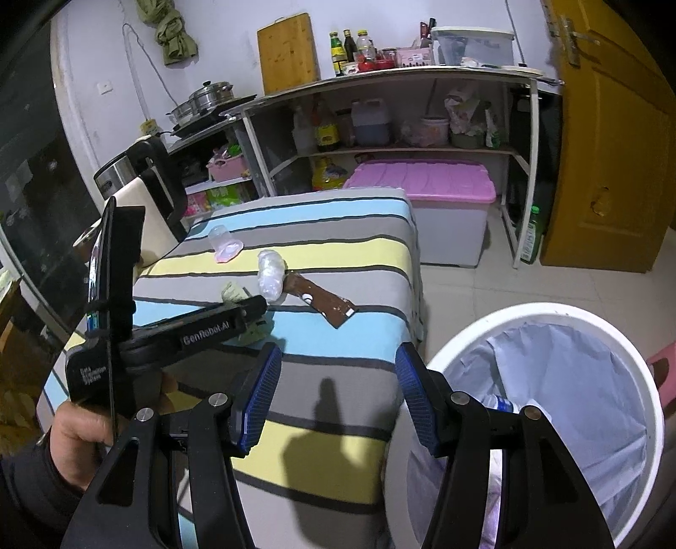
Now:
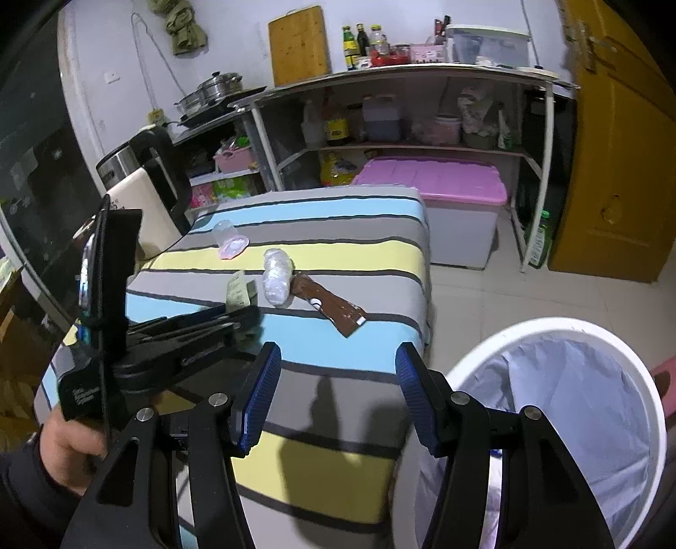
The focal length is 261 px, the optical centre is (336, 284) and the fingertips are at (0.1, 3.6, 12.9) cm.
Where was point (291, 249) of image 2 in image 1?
[283, 251]
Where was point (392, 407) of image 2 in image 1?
[382, 391]
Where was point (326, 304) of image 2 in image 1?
[317, 298]
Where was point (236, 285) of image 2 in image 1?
[232, 291]
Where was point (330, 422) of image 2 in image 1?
[324, 408]
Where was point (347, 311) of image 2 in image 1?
[337, 304]
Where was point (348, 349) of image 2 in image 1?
[339, 338]
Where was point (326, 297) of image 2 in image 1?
[317, 292]
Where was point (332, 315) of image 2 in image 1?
[323, 309]
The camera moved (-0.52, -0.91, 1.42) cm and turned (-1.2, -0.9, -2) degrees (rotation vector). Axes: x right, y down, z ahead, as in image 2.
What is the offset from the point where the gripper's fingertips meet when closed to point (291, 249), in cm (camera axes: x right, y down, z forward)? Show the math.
In image 1: (283, 251)
Lens distortion: small
Corrected for the turn = (283, 251) rotated by (1.2, 0.9, 2) degrees = (288, 244)
Parallax in y = 244 - 249 = -5 px, too small to triangulate
Depth ≈ 30.2 cm
Right of the camera = (x - centre x) * depth / focal length = (291 - 336) * 30.2 / 261 = -5.2 cm
Down from the camera = (y - centre y) * depth / focal length = (249 - 284) * 30.2 / 261 = -4.0 cm
From the fingertips = (right, down, depth) - fingertips = (-5.2, -4.0, 30.2) - (0.1, 3.6, 12.9) = (-5.3, -7.6, 17.3) cm
Would the fingertips close on that exact spot? no
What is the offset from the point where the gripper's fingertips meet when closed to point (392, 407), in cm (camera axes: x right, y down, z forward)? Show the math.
In image 1: (382, 391)
Lens distortion: too large to triangulate
Depth ≈ 15.3 cm
Right of the camera ≈ 3.7 cm
Down from the camera ≈ 8.0 cm
From the fingertips = (right, down, depth) - fingertips = (3.7, 8.0, 15.3) - (0.1, 3.6, 12.9) = (3.6, 4.4, 2.4) cm
Would the fingertips close on that exact spot? no
